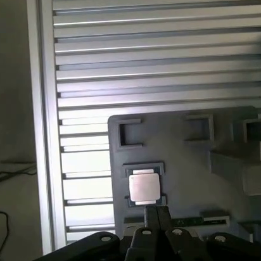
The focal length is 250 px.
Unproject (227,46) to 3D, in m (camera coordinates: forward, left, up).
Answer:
(0.358, -0.141, 0.122)

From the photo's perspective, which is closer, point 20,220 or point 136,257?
point 136,257

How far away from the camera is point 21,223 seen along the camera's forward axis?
121.2 cm

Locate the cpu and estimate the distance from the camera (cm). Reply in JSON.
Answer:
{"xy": [144, 187], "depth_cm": 33.9}

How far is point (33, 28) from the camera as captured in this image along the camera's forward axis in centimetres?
36.4

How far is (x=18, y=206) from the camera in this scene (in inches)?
47.82

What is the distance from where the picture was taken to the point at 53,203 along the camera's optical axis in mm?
370

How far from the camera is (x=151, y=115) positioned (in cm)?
35.6

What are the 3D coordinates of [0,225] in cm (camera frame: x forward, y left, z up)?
(121.9, 63.8, -46.8)

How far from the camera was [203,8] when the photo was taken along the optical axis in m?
0.360

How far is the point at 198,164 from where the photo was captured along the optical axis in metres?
0.351

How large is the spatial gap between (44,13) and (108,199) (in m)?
0.285

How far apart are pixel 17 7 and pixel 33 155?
71.4 centimetres

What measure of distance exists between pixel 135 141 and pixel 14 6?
3.908ft

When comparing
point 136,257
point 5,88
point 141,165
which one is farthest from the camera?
point 5,88

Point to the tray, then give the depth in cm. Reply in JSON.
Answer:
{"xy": [189, 153], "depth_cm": 35.2}

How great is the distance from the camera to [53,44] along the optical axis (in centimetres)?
36.6

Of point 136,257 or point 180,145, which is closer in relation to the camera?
point 136,257

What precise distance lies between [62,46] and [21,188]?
1034 mm
